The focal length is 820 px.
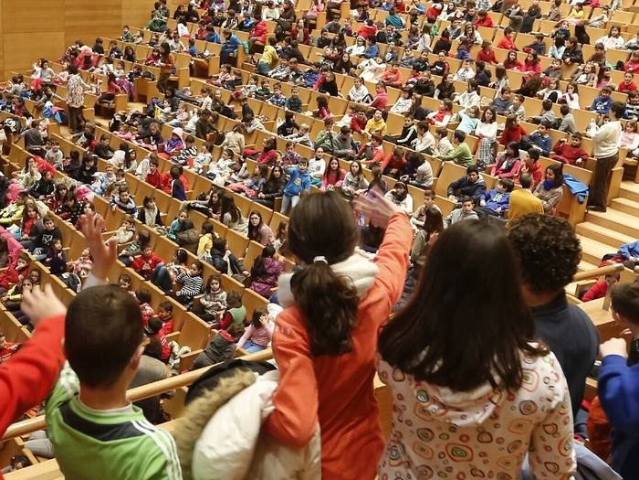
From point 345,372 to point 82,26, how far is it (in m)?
15.0

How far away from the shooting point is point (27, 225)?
824 centimetres

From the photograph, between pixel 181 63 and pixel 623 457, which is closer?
pixel 623 457

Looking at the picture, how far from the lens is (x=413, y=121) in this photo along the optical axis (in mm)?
9745

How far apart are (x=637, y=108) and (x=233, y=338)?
5.79m

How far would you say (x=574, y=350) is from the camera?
174 centimetres

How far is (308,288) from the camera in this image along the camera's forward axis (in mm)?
1471

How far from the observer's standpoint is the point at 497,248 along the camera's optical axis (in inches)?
54.6

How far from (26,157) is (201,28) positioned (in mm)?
5322

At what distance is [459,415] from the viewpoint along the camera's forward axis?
144cm

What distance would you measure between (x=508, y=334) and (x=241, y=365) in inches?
18.4

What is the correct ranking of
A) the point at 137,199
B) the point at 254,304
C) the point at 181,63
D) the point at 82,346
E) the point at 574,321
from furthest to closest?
the point at 181,63 > the point at 137,199 > the point at 254,304 > the point at 574,321 > the point at 82,346

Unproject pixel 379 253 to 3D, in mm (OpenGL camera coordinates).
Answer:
(130, -32, -1849)

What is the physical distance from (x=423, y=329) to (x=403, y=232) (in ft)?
1.68

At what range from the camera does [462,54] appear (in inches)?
463

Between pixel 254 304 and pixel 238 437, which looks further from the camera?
pixel 254 304

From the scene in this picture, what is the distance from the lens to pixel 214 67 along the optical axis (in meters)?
13.5

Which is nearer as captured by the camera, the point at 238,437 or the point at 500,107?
the point at 238,437

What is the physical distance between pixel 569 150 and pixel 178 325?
4.47 meters

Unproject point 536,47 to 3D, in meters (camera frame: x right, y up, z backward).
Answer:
(2.80, 2.50, -11.27)

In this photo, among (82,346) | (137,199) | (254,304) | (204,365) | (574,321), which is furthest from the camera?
(137,199)

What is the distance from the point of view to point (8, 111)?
1198 cm

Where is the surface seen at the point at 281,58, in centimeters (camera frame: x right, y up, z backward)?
(-61, 282, -1301)
